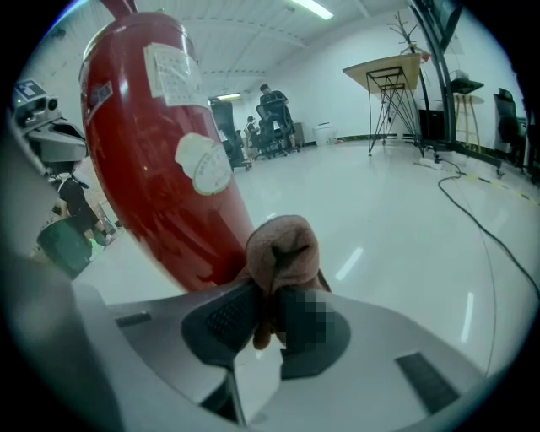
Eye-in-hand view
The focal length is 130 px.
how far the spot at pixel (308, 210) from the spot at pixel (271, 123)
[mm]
roughly 2304 millimetres
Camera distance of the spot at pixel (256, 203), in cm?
roughly 60.2 centimetres
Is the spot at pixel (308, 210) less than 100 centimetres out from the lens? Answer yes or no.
yes
